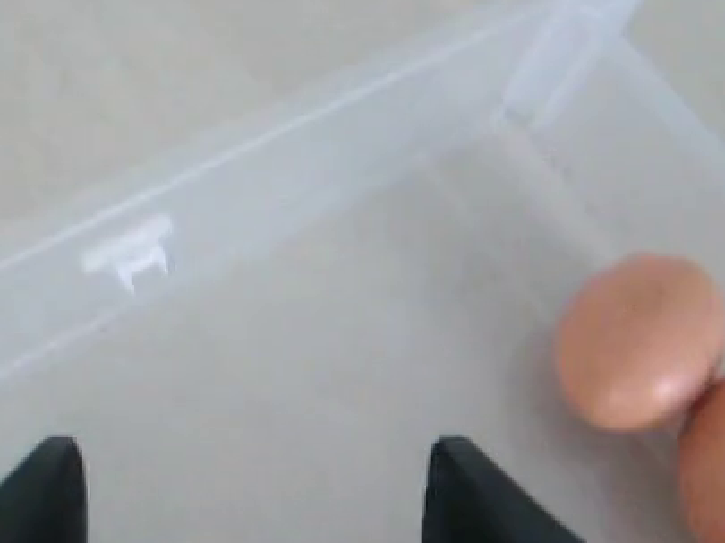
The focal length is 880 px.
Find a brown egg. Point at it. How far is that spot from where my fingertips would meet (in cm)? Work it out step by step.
Where the fingertips would meet: pixel (266, 522), depth ≈ 12.0 cm
Brown egg: pixel (643, 330), depth ≈ 25.2 cm
Forward = object depth − fingertip depth = 25.2 − 12.0 = 13.2 cm
Right of the fingertips ≈ 10.6 cm
Down from the fingertips ≈ -2.0 cm
Total distance = √(forward² + right² + down²) = √(13.2² + 10.6² + (-2.0)²) = 17.0 cm
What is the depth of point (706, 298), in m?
0.25
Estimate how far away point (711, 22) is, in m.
0.38
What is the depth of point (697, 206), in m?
0.33
